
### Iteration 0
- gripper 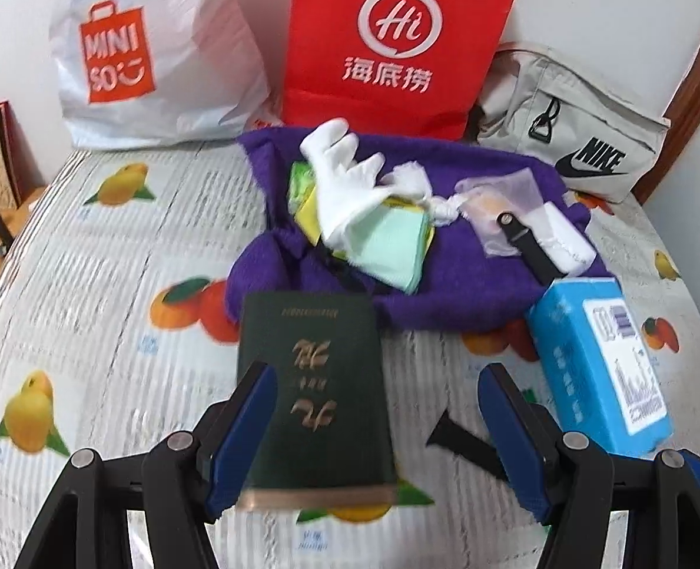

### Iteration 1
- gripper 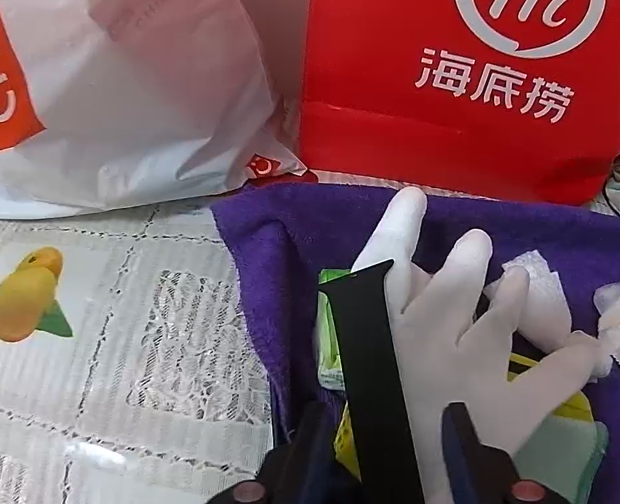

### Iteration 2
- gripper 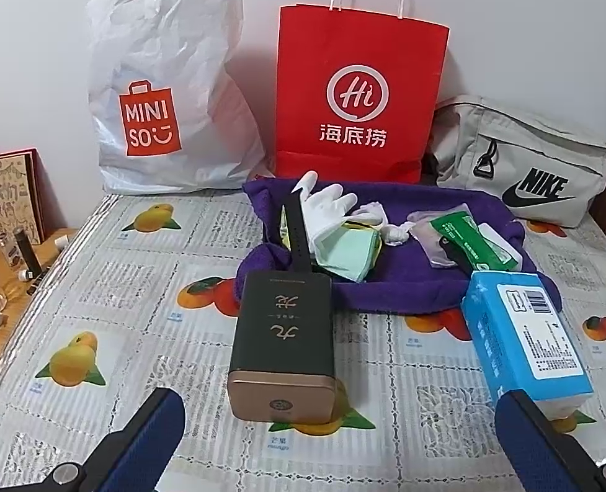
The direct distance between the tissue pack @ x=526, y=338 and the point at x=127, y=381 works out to 0.370m.
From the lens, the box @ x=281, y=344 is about 0.282m away.
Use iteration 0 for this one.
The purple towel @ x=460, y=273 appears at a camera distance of 0.308m.
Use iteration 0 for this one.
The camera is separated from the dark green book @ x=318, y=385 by 0.176m.
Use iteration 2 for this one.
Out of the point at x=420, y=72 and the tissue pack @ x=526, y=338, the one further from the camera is the point at x=420, y=72.
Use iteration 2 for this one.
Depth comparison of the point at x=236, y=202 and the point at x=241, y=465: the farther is the point at x=236, y=202.
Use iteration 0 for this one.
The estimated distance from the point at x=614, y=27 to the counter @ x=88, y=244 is 0.765m.
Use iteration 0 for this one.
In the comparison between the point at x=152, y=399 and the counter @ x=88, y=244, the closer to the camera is the point at x=152, y=399.
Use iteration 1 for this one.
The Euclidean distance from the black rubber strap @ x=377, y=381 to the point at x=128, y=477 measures 0.122m.
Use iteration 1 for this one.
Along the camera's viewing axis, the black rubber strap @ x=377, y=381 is 0.125m out.
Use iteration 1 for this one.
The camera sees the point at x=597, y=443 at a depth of 0.115m.
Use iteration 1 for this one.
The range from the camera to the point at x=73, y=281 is 0.213m.
